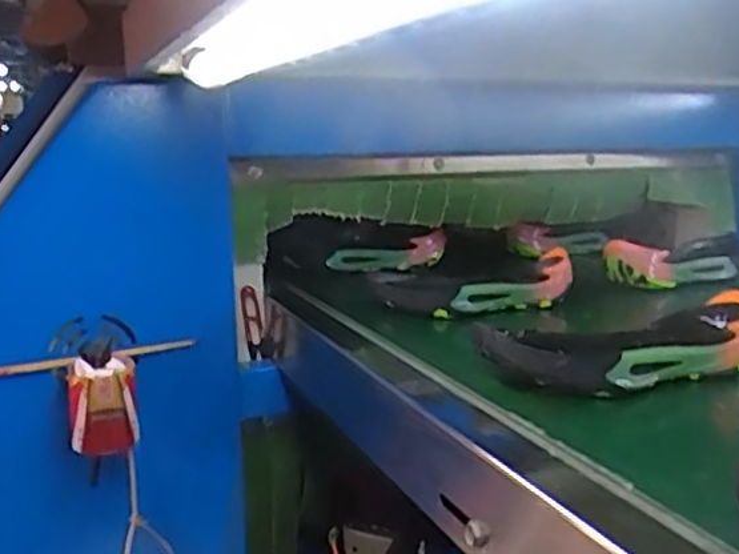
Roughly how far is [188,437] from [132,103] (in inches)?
16.09

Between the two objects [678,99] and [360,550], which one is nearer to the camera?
[360,550]

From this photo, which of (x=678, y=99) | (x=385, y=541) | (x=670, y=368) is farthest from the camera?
(x=678, y=99)

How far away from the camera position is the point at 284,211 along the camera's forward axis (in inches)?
38.16

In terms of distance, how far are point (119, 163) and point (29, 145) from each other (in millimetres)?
129

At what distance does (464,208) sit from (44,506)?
0.62 meters

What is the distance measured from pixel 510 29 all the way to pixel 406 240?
451mm

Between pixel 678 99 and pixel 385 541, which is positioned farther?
pixel 678 99

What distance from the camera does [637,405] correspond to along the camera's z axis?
0.61m

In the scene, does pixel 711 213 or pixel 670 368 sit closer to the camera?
pixel 670 368

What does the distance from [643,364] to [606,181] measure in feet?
1.83

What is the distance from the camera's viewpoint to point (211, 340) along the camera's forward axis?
0.98m

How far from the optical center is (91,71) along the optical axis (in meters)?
0.87

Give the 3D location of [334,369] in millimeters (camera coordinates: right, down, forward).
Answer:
(-31, 84, 729)

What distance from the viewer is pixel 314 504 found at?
1059 mm

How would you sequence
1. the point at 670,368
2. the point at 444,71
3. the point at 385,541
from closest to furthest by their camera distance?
the point at 670,368 < the point at 444,71 < the point at 385,541

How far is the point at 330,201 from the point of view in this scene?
1.00 m

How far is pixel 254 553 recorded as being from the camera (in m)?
1.05

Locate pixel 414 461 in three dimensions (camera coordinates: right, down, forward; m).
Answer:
(0.033, 0.135, 0.584)

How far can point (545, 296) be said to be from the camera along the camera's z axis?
88.6cm

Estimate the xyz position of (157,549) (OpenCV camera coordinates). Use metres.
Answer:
(-0.242, 0.312, 0.925)

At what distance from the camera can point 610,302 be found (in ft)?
3.22

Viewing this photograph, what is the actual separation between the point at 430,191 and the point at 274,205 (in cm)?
20.4
